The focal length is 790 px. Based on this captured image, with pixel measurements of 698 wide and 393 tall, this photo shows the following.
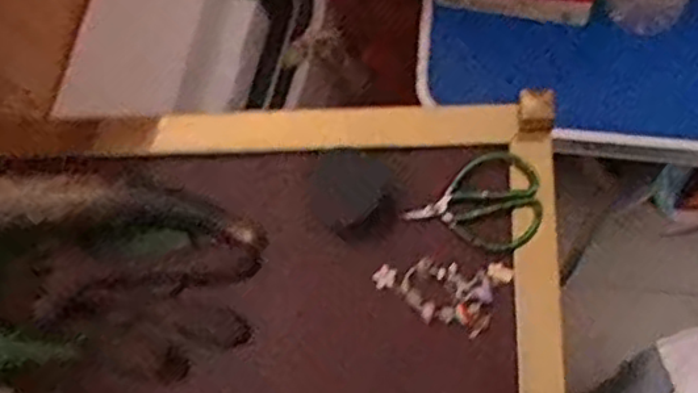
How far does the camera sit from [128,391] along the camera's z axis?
55.5 centimetres

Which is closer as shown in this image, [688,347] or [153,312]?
[688,347]

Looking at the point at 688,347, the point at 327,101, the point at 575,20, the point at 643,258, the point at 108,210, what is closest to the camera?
the point at 688,347

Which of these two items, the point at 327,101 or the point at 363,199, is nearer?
the point at 363,199

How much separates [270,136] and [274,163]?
20 millimetres

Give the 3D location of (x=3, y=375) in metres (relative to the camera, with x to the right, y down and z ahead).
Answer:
(-0.209, 0.108, 0.544)

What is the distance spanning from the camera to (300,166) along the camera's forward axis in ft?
1.859

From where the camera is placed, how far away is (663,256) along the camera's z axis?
4.182ft

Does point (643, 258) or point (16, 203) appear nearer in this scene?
point (16, 203)

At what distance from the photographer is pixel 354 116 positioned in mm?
566

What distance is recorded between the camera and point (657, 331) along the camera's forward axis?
1300 mm

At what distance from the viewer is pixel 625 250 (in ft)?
4.255

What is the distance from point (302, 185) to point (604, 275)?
904 mm

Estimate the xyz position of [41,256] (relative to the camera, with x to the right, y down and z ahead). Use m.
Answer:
(-0.191, 0.036, 0.549)

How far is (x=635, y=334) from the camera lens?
4.327 feet

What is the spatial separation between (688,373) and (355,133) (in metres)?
0.270

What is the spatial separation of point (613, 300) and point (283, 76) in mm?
728

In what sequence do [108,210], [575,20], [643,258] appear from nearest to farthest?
[108,210]
[575,20]
[643,258]

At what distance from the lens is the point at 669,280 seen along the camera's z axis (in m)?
1.276

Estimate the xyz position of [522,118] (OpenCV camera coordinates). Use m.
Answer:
(0.119, -0.053, 0.531)

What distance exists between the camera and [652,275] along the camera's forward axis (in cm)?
128.8

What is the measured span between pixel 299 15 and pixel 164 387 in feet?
1.759

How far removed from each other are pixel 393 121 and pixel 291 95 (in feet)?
1.333
